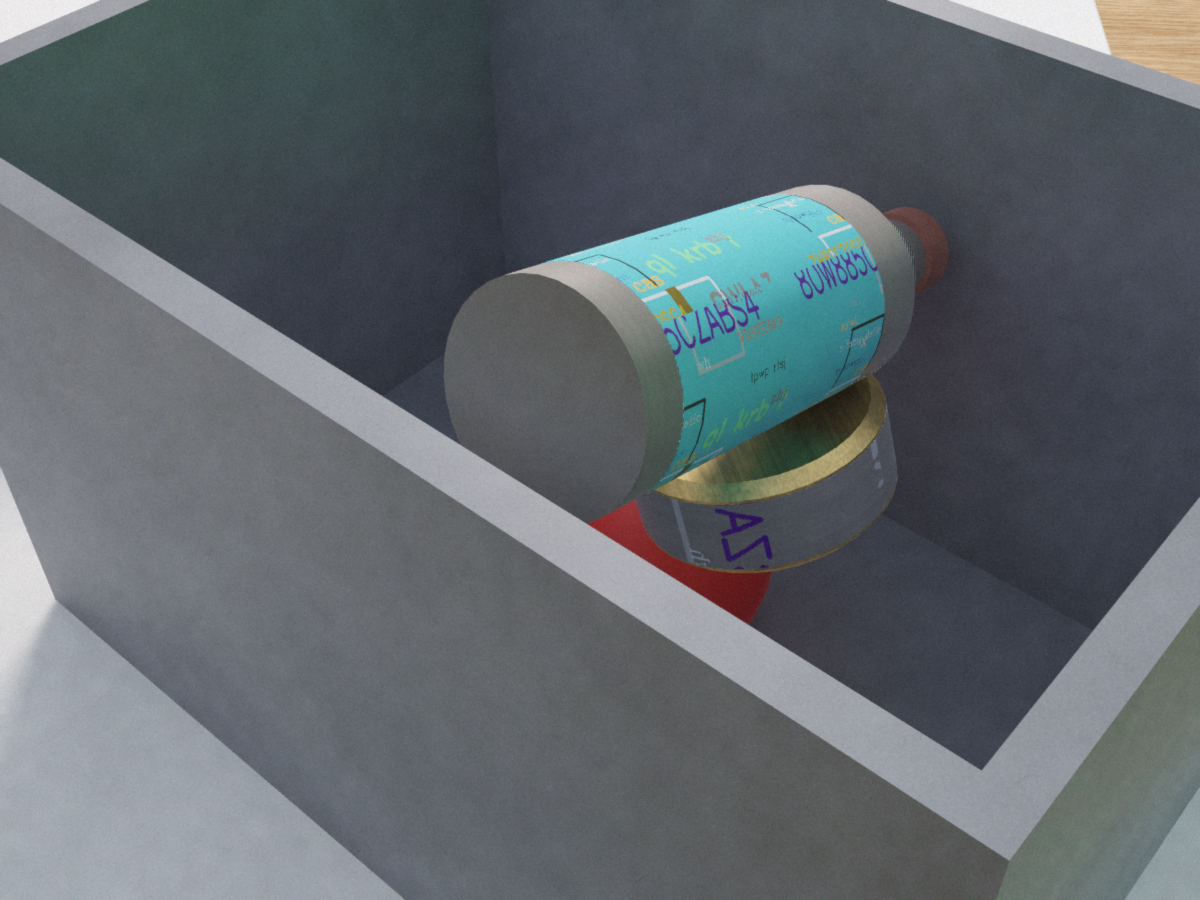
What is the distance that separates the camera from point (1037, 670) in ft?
1.778

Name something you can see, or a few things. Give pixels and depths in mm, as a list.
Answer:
- bottle (682, 341): 346 mm

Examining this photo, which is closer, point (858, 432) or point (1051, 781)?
point (1051, 781)

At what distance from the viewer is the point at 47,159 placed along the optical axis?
470mm

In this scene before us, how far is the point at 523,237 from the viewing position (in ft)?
2.179

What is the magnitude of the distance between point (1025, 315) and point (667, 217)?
15.9 cm

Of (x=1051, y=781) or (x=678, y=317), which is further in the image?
(x=678, y=317)

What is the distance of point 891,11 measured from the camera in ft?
1.531

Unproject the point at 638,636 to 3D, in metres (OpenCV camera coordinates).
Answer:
(0.008, 0.036, 0.285)

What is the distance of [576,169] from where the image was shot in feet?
2.012

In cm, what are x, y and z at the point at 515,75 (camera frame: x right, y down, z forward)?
(-3.5, -15.6, 60.7)

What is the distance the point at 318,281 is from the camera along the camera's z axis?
23.34 inches

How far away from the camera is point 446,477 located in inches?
12.23

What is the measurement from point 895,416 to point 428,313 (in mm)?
218

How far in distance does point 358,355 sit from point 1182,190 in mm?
344

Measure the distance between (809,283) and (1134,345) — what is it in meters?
0.143

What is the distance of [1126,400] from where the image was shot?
48.7 cm

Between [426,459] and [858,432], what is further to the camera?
[858,432]
